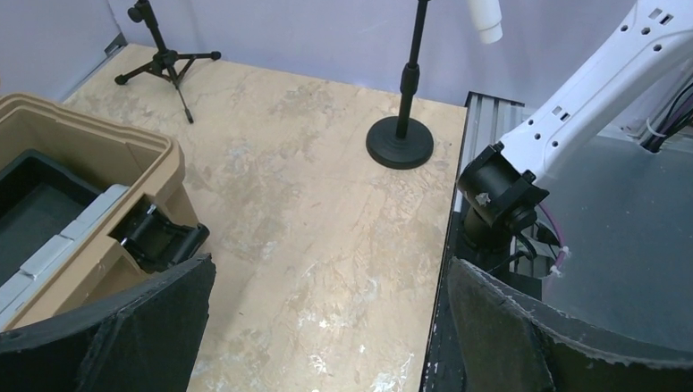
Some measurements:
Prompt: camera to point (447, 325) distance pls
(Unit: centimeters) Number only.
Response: 44.9

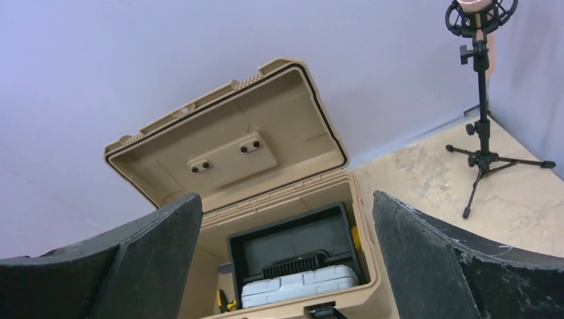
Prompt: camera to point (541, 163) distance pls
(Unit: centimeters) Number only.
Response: 55.9

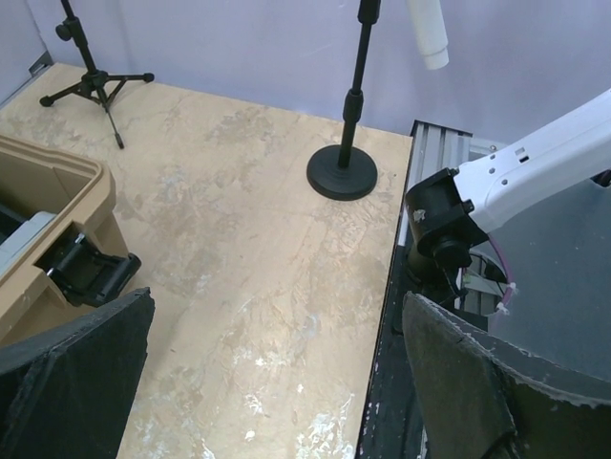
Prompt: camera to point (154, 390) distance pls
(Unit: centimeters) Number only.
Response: 43.6

